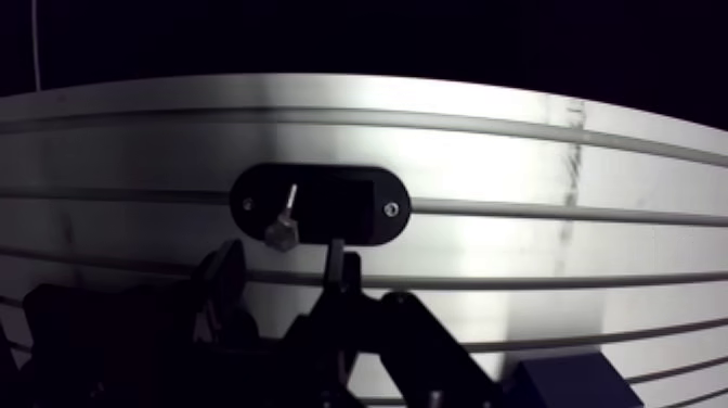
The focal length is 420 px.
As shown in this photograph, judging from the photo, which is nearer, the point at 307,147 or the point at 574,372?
the point at 307,147

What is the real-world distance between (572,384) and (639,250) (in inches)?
4.26

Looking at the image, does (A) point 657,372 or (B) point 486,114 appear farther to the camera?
(A) point 657,372

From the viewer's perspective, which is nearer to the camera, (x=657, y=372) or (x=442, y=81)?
(x=442, y=81)

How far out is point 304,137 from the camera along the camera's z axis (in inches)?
9.10

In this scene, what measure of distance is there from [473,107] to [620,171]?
0.114 metres

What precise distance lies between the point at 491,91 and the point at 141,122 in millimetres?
212

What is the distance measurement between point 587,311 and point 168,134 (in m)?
0.309

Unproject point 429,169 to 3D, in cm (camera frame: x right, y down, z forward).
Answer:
(4.0, -2.6, 23.7)

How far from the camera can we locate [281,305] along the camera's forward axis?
26.1cm

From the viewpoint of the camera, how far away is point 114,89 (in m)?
0.220

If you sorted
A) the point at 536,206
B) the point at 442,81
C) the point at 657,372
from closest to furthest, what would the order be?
the point at 442,81 → the point at 536,206 → the point at 657,372

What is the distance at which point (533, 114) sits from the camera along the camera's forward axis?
22.7 cm

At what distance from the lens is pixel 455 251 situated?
0.250m

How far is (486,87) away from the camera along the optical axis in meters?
0.223

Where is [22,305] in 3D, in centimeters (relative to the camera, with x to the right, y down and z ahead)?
(-29.4, 7.8, 26.7)

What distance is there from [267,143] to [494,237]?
14.8 centimetres

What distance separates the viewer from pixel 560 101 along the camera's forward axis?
22.5 centimetres

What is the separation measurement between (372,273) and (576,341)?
0.562ft

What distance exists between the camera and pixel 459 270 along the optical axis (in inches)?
9.99

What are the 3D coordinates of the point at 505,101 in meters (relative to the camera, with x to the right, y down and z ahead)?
(0.085, -0.066, 0.225)

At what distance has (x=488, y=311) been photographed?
26.3cm

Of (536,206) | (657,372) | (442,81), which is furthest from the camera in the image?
(657,372)
